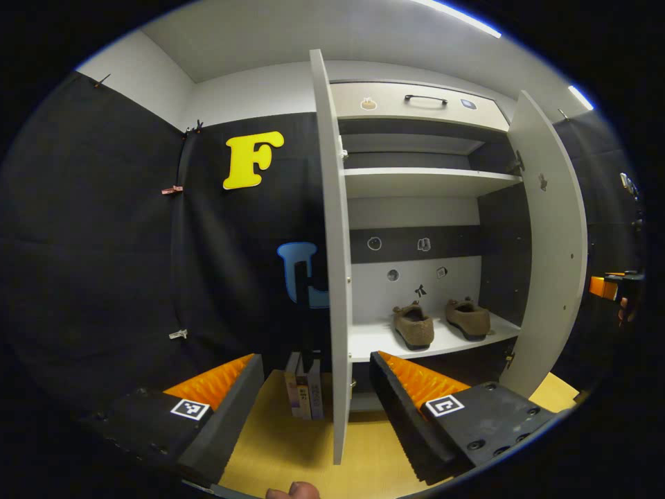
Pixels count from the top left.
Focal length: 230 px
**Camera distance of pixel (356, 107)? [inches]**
Around 16.9 in.

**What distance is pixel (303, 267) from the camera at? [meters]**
Around 0.948 m.

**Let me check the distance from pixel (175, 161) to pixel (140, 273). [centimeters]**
Around 62.8 cm.

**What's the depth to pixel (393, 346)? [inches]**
Around 18.8 in.

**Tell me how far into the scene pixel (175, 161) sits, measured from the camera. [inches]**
Around 31.3 in.

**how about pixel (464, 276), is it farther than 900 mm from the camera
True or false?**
False.

